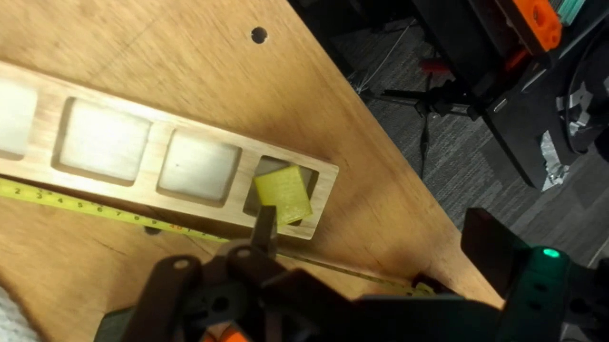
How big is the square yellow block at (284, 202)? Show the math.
Real span ≈ 3.2 cm
Edge pixels: (275, 171), (291, 222)
Span in pixels = √((291 - 275)² + (222 - 171)²) = 53 px
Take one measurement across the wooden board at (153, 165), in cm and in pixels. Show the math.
Real span ≈ 5.2 cm
Edge pixels: (142, 203), (170, 113)
Span in pixels = √((170 - 142)² + (203 - 113)²) = 94 px
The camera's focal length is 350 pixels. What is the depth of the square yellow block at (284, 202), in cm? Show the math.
Depth = focal length · real span / span in pixels = 350 · 3.2 / 53 = 21.1 cm
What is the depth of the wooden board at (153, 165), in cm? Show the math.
Depth = focal length · real span / span in pixels = 350 · 5.2 / 94 = 19.4 cm
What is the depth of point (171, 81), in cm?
19.3
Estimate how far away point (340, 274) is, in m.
0.261
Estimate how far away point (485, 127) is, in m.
1.386
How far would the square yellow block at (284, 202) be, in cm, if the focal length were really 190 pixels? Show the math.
Depth = focal length · real span / span in pixels = 190 · 3.2 / 53 = 11.5 cm
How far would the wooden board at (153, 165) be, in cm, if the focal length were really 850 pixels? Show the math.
Depth = focal length · real span / span in pixels = 850 · 5.2 / 94 = 47.0 cm
